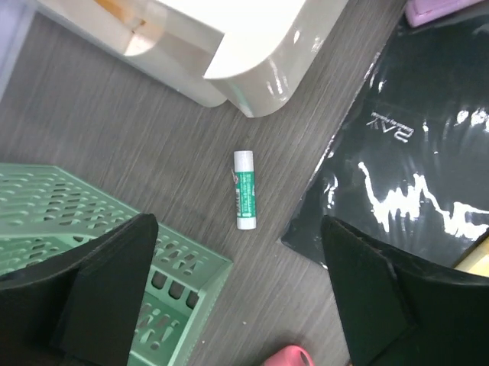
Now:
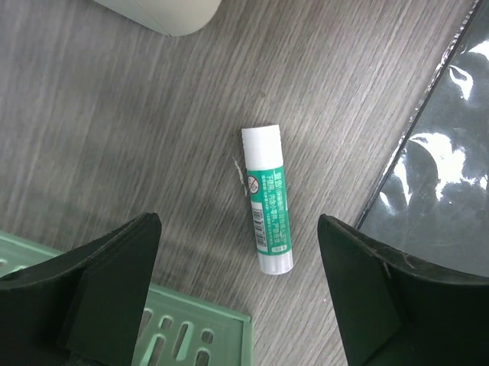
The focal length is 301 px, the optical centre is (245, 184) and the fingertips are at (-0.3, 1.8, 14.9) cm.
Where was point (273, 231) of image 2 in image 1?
[244, 204]
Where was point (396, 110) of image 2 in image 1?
[316, 149]
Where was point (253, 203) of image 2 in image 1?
[236, 189]
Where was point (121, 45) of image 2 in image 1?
[184, 110]
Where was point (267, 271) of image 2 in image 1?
[239, 227]
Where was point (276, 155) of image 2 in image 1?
[249, 165]
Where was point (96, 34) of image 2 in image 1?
[173, 105]
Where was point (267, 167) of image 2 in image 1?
[243, 171]
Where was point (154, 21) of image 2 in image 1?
[199, 101]
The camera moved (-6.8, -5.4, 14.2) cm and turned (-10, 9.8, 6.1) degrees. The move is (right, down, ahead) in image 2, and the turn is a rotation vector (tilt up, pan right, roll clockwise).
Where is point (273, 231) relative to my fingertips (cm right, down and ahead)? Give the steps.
Same point in image 1: (244, 204)
Lens distortion: small
Corrected for the turn = (244, 204) rotated by (10, -9.8, -6.1) degrees = (191, 154)
Parallax in x = 191 - 273 = -82 px
Pixels from centre = 191 - 245 = -54 px
Depth = (focal length * move right - pixels from centre * move ahead) / parallax = (301 * (-6.8) - (-54) * 14.2) / (-82) = (-2046.8 - (-766.8)) / (-82) = -1280 / (-82) = 15.6 cm
Right of the camera = (x - centre x) * depth / focal length = (273 - 245) * 15.6 / 301 = 1.5 cm
Down from the camera = (y - centre y) * depth / focal length = (231 - 184) * 15.6 / 301 = 2.4 cm
Offset = (right, down, depth) - fingertips = (1.5, 2.4, 15.6) - (-0.3, 1.8, 14.9) = (1.8, 0.6, 0.7) cm
Is that point where the fingertips would close? yes
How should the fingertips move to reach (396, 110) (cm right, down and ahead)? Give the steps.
Same point in image 1: (316, 149)
Lens distortion: small
Corrected for the turn = (316, 149) rotated by (10, -9.8, -6.1) degrees = (258, 91)
Parallax in x = 258 - 396 = -138 px
Pixels from centre = 258 - 245 = 13 px
Depth = (focal length * move right - pixels from centre * move ahead) / parallax = (301 * (-6.8) - 13 * 14.2) / (-138) = (-2046.8 - 184.6) / (-138) = -2231.4 / (-138) = 16.2 cm
Right of the camera = (x - centre x) * depth / focal length = (396 - 245) * 16.2 / 301 = 8.1 cm
Down from the camera = (y - centre y) * depth / focal length = (110 - 184) * 16.2 / 301 = -4.0 cm
Offset = (right, down, depth) - fingertips = (8.1, -4.0, 16.2) - (-0.3, 1.8, 14.9) = (8.4, -5.8, 1.3) cm
Is that point where the fingertips would close? no
